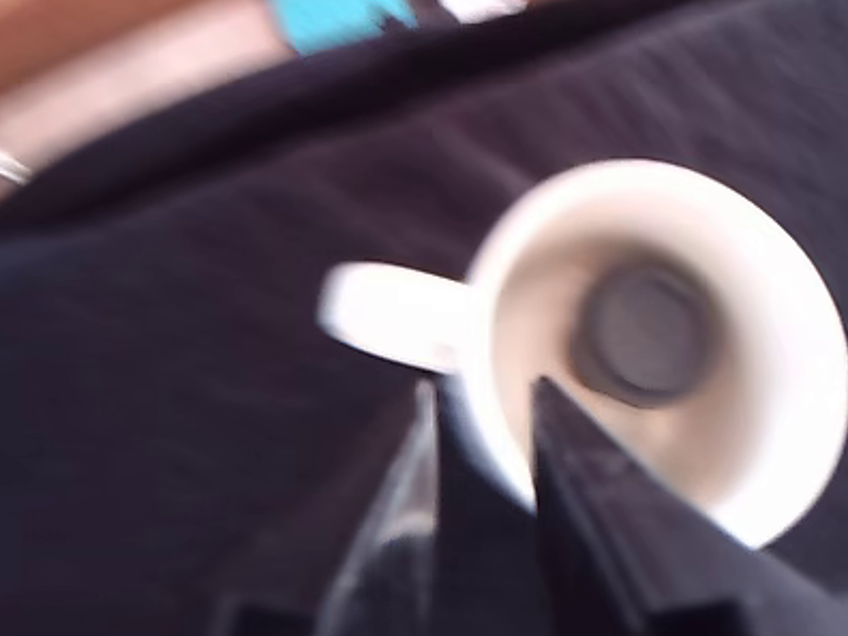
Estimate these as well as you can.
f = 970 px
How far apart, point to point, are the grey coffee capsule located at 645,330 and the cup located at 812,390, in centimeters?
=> 4.1 centimeters
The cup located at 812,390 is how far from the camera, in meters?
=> 0.210 meters
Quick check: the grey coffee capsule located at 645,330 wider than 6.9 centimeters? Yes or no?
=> no
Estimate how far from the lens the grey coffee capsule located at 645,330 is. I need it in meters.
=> 0.236 meters
